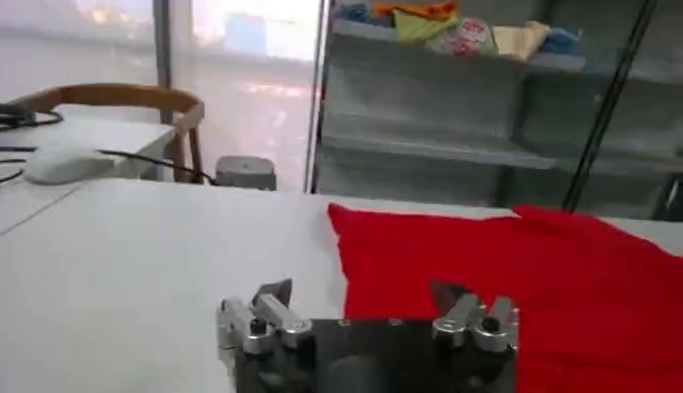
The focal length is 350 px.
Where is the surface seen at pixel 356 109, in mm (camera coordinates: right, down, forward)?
(63, -404, 1557)

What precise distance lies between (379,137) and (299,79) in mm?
614

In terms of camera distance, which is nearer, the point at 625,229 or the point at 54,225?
the point at 54,225

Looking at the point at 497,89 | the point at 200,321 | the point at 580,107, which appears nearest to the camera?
the point at 200,321

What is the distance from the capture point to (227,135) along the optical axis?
1.76 meters

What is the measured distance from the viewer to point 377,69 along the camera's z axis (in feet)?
4.90

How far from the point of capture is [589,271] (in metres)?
0.42

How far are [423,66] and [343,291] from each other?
138.4cm

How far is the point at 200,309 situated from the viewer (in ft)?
0.95

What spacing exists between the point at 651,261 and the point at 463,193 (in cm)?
126.9

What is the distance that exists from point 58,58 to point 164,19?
0.53m

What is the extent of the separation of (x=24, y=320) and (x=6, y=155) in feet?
1.40

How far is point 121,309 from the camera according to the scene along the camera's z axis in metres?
0.28

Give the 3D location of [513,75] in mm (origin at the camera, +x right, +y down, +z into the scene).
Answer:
(758, -556, 1550)

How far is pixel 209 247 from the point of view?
0.38 meters

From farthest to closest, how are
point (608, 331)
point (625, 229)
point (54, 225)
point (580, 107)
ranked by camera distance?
point (580, 107) > point (625, 229) > point (54, 225) > point (608, 331)

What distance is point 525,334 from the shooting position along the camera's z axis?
11.85 inches

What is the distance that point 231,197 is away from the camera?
50.3 cm

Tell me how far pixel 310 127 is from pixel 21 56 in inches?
52.30

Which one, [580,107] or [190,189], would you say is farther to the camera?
[580,107]

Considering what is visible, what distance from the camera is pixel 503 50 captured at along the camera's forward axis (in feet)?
3.79

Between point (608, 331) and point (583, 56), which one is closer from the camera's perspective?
point (608, 331)

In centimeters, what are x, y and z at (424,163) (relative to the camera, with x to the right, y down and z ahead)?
(38.0, -17.2, 164.4)
